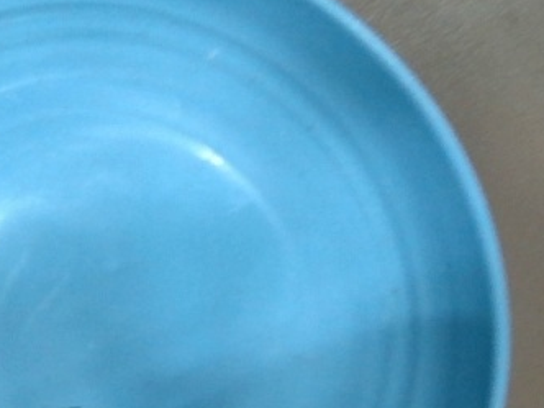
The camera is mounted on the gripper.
i need the depth for point (449, 207) Approximately 6.0 inches.
From this vantage point, how far off is point (526, 4)? Approximately 6.7 inches.
Camera distance of point (361, 36)? Approximately 5.5 inches.
Work out how far point (164, 135) is from the camera's viewpoint. Approximately 6.2 inches.
